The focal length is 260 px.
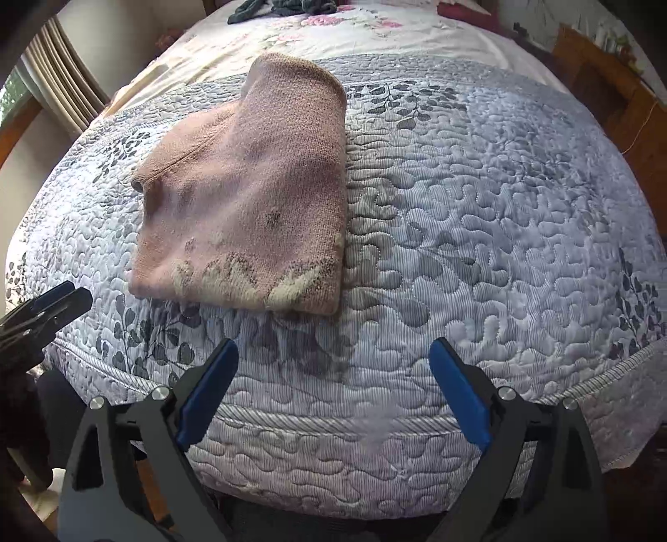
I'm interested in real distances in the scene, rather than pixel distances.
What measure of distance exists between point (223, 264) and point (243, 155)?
0.10m

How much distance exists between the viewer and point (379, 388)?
0.596 ft

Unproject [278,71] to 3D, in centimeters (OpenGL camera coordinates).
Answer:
(-6.0, 21.7, -20.6)

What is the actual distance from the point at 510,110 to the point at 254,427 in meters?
0.54

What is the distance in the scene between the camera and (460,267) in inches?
7.85

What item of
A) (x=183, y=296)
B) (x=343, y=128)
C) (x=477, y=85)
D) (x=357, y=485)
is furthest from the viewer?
(x=477, y=85)

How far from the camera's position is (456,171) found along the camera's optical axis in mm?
233

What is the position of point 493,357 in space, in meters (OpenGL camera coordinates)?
(0.130, -0.068, -0.171)

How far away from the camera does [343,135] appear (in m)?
0.22

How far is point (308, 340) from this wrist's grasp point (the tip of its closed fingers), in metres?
0.08

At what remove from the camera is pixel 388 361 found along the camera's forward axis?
18.6cm

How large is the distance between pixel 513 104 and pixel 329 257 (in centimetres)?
43.3

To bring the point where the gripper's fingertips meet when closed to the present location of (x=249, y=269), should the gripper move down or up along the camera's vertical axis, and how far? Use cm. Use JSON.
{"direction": "up", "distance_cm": 4.0}

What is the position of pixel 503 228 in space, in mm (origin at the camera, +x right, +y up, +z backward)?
(166, 44, -209)

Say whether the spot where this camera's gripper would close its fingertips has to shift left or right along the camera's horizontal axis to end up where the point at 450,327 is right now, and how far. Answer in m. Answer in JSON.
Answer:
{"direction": "right", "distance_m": 0.091}

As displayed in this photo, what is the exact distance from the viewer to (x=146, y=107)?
1.449 feet

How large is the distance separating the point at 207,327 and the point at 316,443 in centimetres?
14.1

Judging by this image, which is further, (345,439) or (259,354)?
(259,354)

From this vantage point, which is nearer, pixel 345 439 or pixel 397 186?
pixel 345 439

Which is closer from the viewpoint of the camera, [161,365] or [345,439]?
[345,439]

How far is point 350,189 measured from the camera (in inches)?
9.72

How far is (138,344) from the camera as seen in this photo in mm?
211

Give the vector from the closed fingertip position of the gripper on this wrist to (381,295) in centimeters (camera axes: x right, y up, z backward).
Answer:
(3.7, 1.9, -7.5)

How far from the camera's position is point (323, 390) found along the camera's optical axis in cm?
18.7

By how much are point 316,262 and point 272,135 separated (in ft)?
0.40

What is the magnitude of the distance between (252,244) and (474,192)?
8.56 inches

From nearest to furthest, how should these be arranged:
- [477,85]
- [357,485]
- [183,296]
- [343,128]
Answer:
[357,485], [183,296], [343,128], [477,85]
